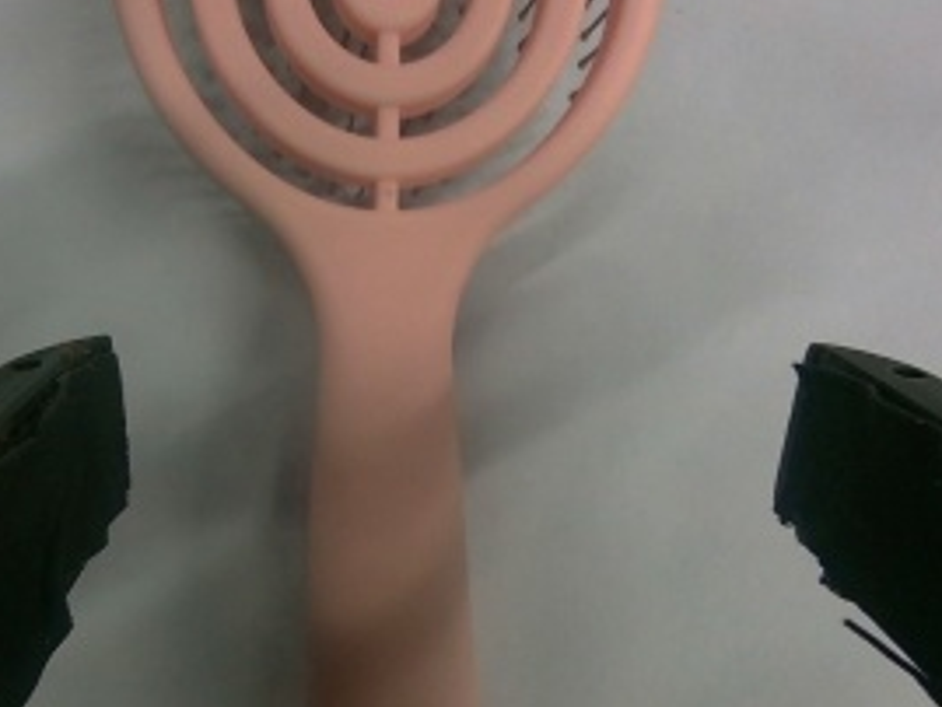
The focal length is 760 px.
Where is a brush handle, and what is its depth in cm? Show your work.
Pixel: (393, 684)
Endpoints: (313, 500), (460, 500)
Size in the image = 460 - 313 = 147 px
Physical size: about 2.1 cm
Depth = focal length * physical size / size in the image = 760 * 2.1 / 147 = 10.9 cm
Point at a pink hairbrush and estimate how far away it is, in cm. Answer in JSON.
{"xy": [390, 71], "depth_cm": 10.4}
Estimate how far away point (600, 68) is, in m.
0.106
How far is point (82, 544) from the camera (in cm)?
8.4
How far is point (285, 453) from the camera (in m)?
0.133
